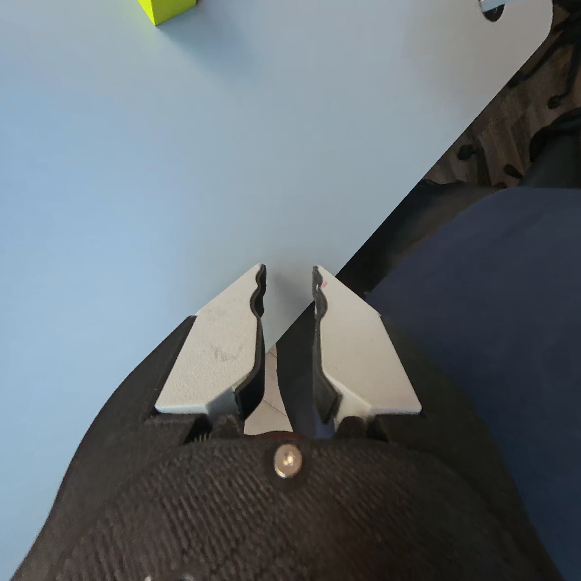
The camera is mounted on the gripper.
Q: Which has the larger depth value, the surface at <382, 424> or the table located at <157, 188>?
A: the table located at <157, 188>
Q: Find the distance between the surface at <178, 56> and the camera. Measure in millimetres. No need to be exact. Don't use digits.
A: one hundred twenty-nine millimetres
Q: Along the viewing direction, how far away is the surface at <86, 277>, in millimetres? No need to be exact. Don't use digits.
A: one hundred twenty-seven millimetres
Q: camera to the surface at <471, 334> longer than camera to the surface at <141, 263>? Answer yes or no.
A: yes
